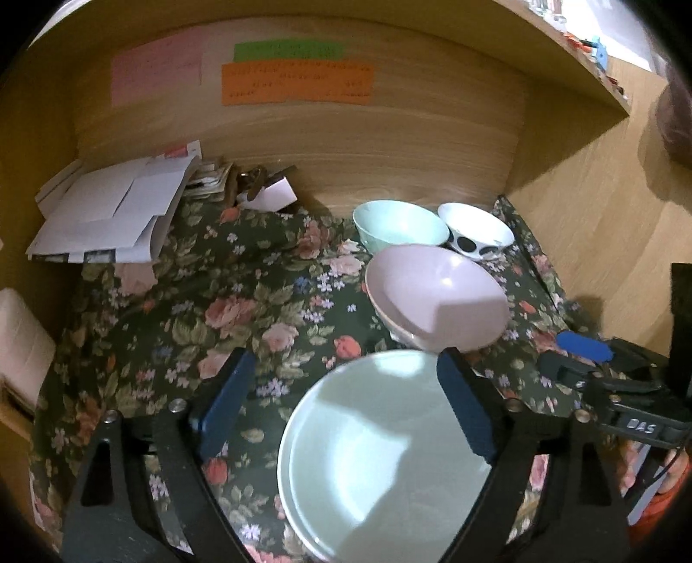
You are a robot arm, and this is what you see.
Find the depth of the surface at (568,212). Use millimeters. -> The depth is 317mm.
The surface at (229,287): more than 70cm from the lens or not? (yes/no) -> No.
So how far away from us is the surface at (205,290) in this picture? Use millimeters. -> It's 292mm away.
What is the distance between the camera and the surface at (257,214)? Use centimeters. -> 28.1cm.
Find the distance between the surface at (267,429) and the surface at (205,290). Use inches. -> About 7.4in apart.
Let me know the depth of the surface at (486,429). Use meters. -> 0.062m or so.
